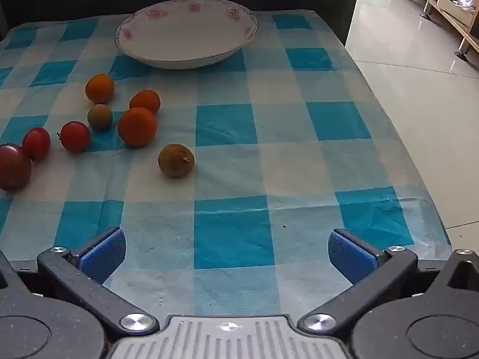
> The brown fruit is how far from the camera (metres)?
0.240 m.
> Can you estimate how wide the brown fruit actually is (metres)?
0.029 m.
> The dark tomato seen at (9, 167) from the brown fruit seen at (176, 160), distance (metres)?
0.146 m.
